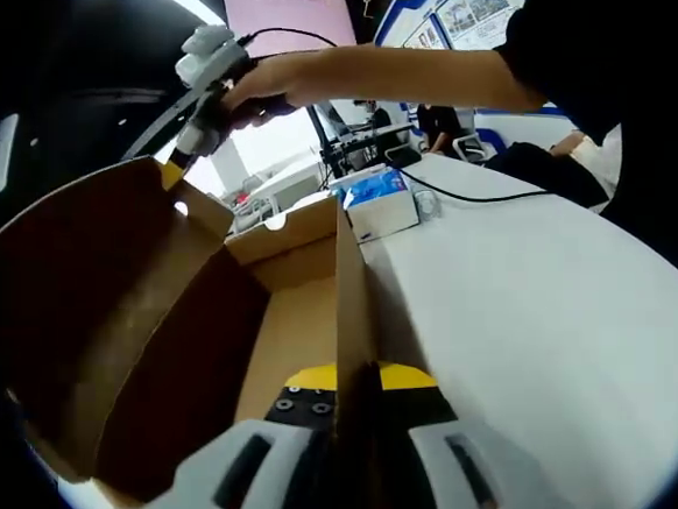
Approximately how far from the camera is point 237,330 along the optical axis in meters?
0.227

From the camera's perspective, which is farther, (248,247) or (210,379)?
(248,247)

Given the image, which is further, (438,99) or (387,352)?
(438,99)

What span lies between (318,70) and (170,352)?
0.881 ft

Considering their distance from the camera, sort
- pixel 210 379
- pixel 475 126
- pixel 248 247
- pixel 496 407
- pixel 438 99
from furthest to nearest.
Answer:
pixel 475 126
pixel 248 247
pixel 438 99
pixel 210 379
pixel 496 407

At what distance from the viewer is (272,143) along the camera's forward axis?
3565mm

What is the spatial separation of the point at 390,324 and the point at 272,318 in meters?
0.134

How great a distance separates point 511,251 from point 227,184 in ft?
14.733

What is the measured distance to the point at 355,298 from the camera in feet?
0.501

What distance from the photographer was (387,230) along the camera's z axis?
0.327 metres

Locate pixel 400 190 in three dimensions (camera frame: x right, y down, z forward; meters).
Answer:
(0.077, -0.082, 0.300)

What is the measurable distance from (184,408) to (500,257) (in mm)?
302

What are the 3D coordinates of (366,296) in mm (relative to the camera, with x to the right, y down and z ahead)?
(22, 33, 194)

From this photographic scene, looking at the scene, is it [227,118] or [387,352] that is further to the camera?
[227,118]

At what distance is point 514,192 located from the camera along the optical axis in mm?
283

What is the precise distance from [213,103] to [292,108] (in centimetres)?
9.3

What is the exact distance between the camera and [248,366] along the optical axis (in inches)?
8.15

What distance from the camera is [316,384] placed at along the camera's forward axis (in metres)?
0.087

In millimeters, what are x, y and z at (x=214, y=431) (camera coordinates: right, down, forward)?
(-102, 141, 140)

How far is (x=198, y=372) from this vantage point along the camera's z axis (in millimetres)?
164

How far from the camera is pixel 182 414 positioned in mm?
127

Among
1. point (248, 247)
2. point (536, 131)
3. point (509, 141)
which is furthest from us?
point (509, 141)

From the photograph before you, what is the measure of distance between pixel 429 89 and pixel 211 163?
179.41 inches
